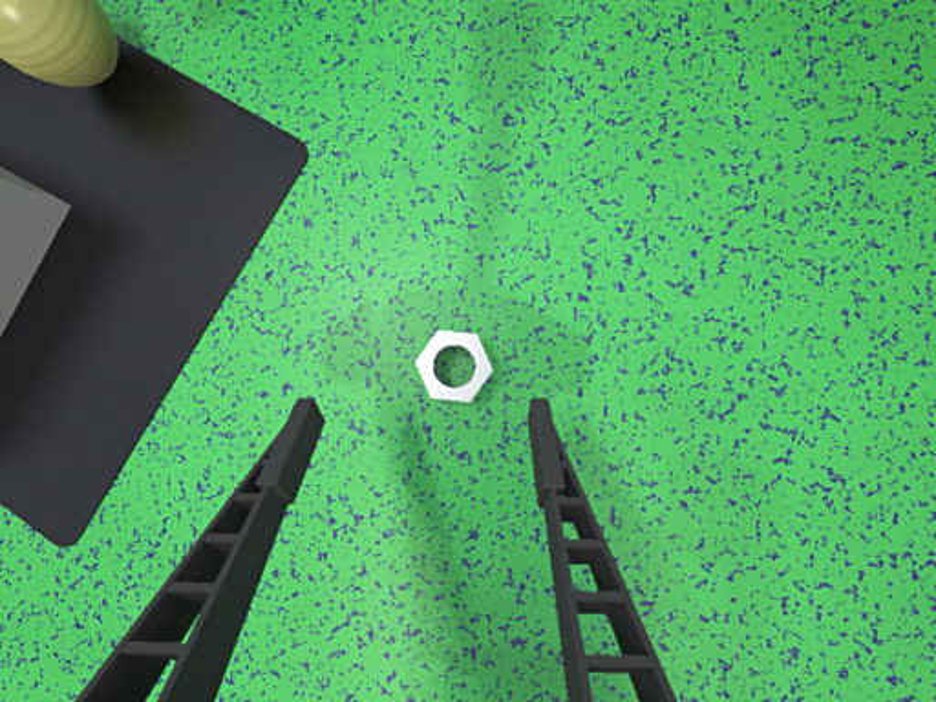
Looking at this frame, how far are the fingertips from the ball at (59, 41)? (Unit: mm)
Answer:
about 257 millimetres
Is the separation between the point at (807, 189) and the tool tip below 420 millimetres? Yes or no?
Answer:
yes
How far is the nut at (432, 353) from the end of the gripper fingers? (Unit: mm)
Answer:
about 45 millimetres
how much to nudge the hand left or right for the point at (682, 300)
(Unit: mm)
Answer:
123 millimetres right
